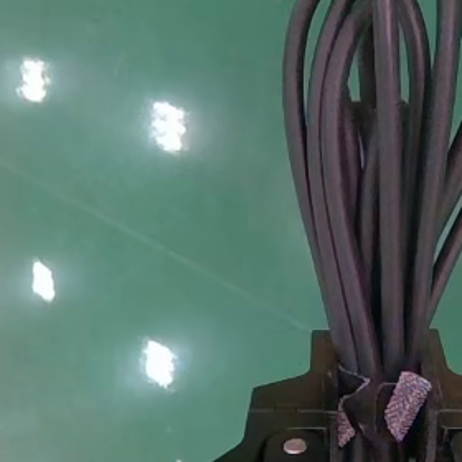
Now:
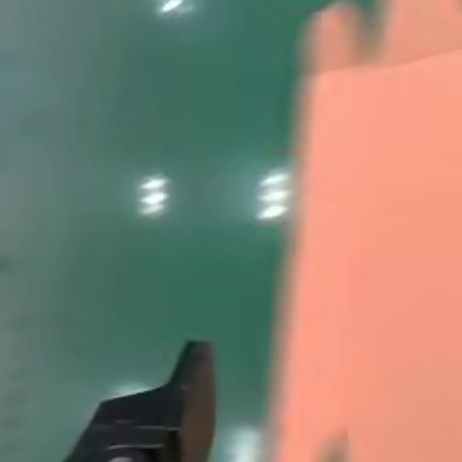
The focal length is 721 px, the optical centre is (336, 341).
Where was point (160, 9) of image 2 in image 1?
out of view
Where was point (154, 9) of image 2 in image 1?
out of view
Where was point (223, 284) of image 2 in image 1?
out of view
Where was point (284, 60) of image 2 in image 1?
out of view
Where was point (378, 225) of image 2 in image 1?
out of view
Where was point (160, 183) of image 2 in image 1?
out of view
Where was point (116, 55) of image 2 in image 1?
out of view
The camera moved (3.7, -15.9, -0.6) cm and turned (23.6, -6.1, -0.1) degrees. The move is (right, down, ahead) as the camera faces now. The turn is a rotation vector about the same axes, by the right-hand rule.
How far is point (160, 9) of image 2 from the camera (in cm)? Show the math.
Same point in image 1: out of view, so can't triangulate
Depth ≈ 70.4 cm
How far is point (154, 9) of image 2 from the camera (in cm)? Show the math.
Same point in image 1: out of view, so can't triangulate
Depth ≈ 71.2 cm
